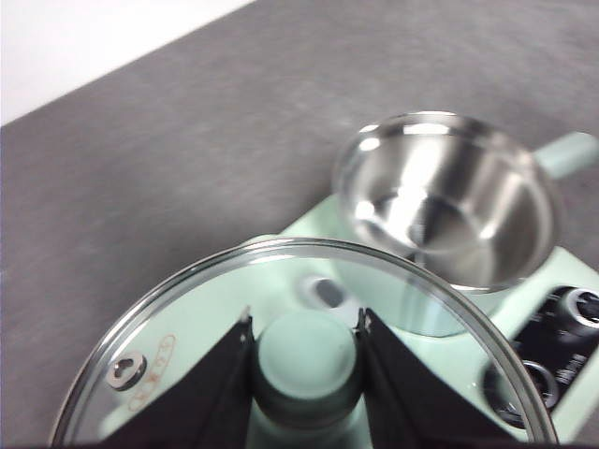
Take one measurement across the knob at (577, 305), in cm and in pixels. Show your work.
True size ≈ 3.6 cm
Edges: (577, 288), (577, 334)
Apparent size = 334 − 288 = 46 px
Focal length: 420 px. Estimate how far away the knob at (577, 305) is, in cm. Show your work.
Depth = focal length × true size / apparent size = 420 × 3.6 / 46 = 32.9 cm
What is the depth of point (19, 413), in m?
0.351
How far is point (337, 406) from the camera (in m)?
0.104
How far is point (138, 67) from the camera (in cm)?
58.5
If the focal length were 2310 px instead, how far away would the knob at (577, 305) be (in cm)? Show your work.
Depth = focal length × true size / apparent size = 2310 × 3.6 / 46 = 180.8 cm
